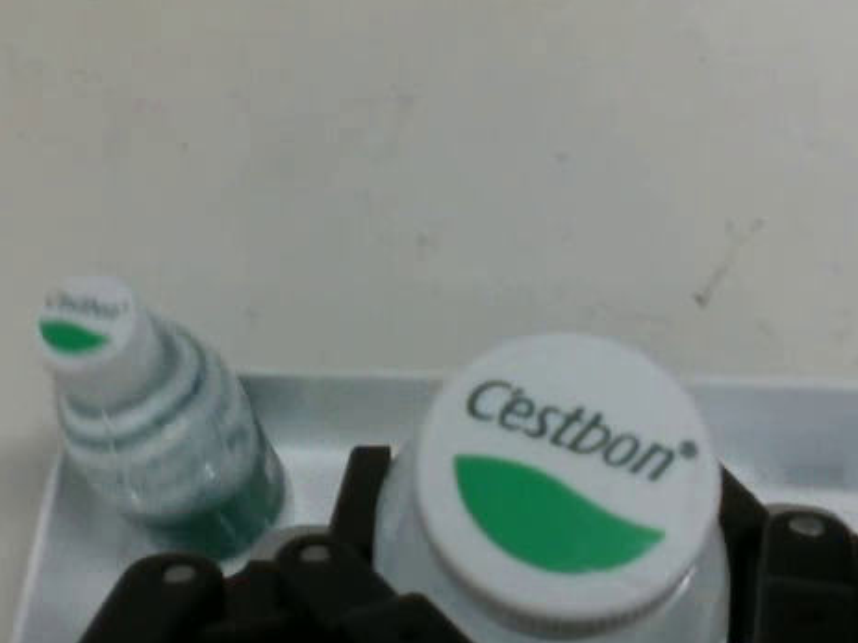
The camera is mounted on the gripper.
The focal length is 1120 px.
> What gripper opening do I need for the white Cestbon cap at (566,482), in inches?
I'd say 1.6 in.
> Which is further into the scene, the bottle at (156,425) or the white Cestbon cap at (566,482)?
Farther: the bottle
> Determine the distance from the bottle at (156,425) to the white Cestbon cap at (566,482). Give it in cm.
Looks like 20.9 cm.
